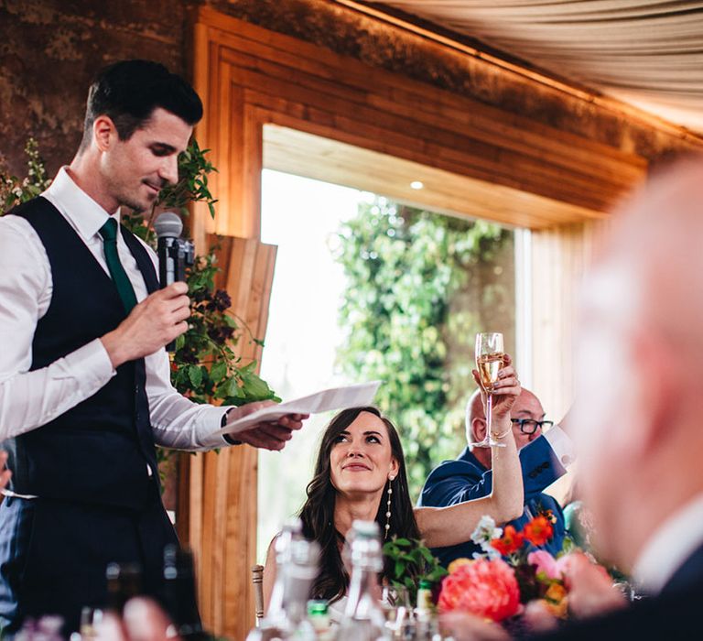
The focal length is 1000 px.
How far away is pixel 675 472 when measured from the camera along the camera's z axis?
23.7 inches

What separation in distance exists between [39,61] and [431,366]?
4568 millimetres

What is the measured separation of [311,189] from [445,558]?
4609 millimetres

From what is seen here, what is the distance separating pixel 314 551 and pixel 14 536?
0.88 m

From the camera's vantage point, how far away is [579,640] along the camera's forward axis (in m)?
0.54

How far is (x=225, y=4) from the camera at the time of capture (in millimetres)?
4457

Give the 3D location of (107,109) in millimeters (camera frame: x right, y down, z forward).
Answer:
(-512, -443, 2100)

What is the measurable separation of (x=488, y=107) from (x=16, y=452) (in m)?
4.32

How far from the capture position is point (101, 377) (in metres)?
1.80

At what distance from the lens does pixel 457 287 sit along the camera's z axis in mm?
7848

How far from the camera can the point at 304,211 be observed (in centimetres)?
715

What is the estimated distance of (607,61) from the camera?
5551 millimetres

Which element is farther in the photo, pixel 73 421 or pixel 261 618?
pixel 261 618

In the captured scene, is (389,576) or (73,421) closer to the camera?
(73,421)

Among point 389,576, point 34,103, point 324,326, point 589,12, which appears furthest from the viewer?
point 324,326

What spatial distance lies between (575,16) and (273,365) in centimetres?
317

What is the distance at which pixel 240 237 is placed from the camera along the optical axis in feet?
14.0

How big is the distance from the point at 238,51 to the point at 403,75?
1.08 m

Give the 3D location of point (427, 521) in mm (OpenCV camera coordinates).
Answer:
(217, 572, 2848)

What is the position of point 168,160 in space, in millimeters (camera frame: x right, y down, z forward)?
(-387, -338, 2119)

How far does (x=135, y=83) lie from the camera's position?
211cm

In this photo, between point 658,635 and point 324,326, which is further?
point 324,326

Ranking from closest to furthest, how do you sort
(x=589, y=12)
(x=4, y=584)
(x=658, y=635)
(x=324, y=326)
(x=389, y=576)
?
(x=658, y=635) → (x=4, y=584) → (x=389, y=576) → (x=589, y=12) → (x=324, y=326)
